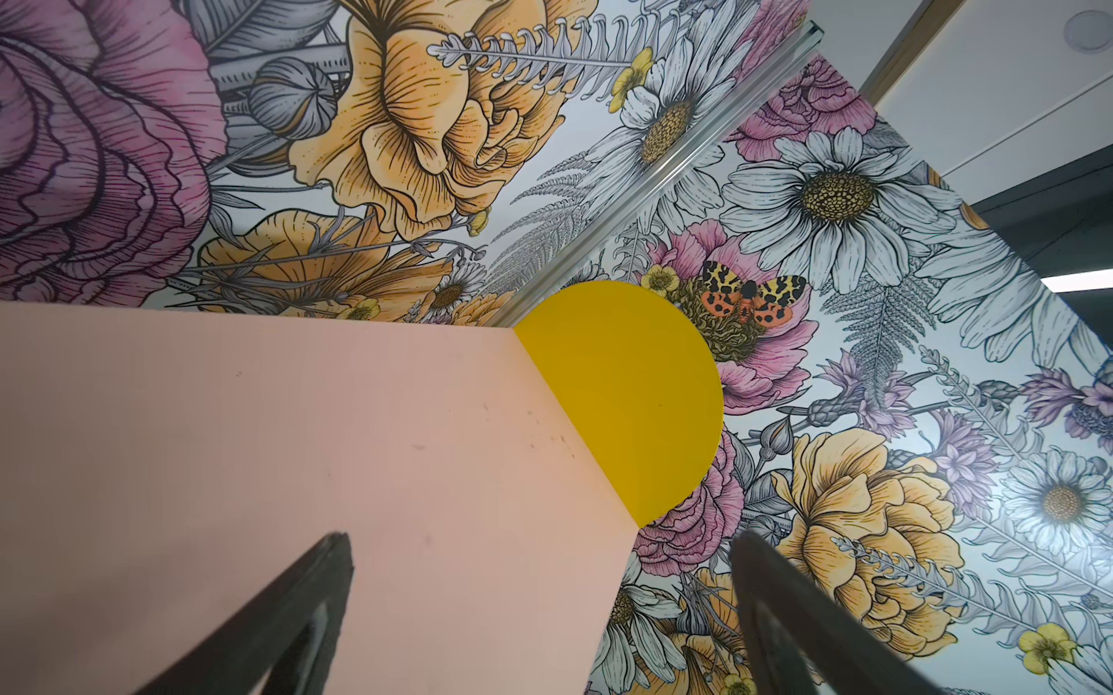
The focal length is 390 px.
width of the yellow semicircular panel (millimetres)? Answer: Close to 128 mm.
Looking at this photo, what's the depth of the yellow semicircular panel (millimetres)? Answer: 331 mm.
